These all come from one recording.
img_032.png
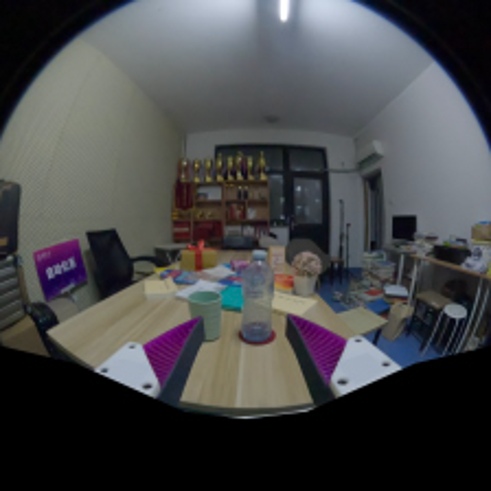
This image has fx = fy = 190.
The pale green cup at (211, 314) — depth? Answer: About 0.39 meters
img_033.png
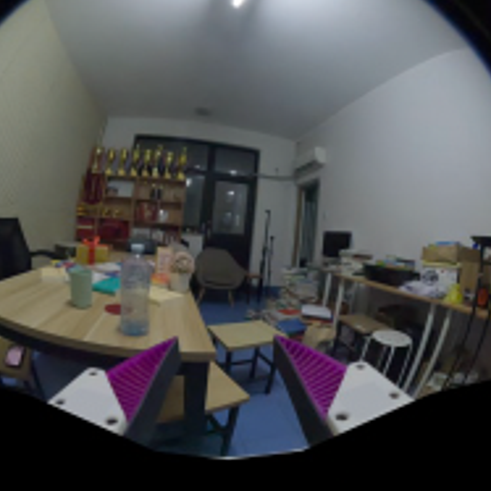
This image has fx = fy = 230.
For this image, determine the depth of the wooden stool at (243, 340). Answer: About 1.19 meters
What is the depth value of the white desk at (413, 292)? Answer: About 1.30 meters
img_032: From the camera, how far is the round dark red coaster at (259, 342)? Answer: About 0.40 meters
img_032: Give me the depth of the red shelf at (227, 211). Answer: About 3.51 meters
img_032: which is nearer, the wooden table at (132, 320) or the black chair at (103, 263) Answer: The wooden table
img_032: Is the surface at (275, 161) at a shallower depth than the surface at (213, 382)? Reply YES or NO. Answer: NO
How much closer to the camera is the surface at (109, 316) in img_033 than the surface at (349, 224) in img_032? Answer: 2.81 meters
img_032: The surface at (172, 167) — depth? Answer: About 3.13 meters
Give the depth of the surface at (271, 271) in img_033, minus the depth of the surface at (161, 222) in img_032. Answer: 1.52 meters
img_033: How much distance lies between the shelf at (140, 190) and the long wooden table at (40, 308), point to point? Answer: About 3.35 meters
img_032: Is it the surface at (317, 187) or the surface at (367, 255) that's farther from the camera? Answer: The surface at (317, 187)
